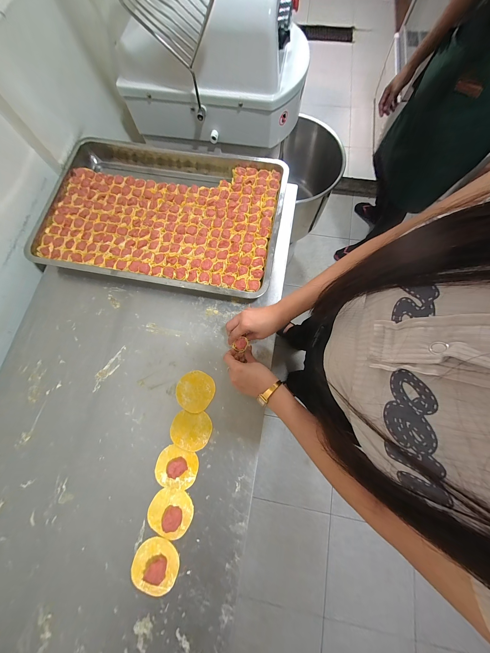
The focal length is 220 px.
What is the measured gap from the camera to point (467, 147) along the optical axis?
0.725 metres

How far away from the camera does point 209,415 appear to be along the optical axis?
1.489ft

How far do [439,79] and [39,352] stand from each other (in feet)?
4.179

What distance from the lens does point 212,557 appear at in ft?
1.279

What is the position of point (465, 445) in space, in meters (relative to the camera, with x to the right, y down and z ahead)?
(0.130, 0.070, 0.129)

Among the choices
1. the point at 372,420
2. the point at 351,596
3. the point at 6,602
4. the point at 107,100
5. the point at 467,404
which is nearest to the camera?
the point at 467,404

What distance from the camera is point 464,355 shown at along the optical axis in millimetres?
132

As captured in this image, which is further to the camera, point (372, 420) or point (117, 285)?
point (117, 285)

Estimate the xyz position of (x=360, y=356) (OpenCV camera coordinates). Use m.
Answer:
(0.133, 0.035, 0.252)

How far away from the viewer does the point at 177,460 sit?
427mm

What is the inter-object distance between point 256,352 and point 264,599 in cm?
123.6

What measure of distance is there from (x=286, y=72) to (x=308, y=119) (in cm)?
36.5

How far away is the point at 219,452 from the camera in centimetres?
43.5

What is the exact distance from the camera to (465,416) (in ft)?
0.428

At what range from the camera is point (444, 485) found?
0.136 metres

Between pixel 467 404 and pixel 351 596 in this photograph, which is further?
pixel 351 596

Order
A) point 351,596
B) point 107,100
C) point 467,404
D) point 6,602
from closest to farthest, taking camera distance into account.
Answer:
point 467,404, point 6,602, point 107,100, point 351,596

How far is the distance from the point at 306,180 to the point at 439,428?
1.268m

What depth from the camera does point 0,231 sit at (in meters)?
0.504

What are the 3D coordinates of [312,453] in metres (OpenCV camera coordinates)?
(0.104, 0.195, 0.336)

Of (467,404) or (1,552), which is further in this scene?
(1,552)

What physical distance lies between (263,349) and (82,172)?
2.193 ft

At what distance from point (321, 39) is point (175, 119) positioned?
211.3 centimetres
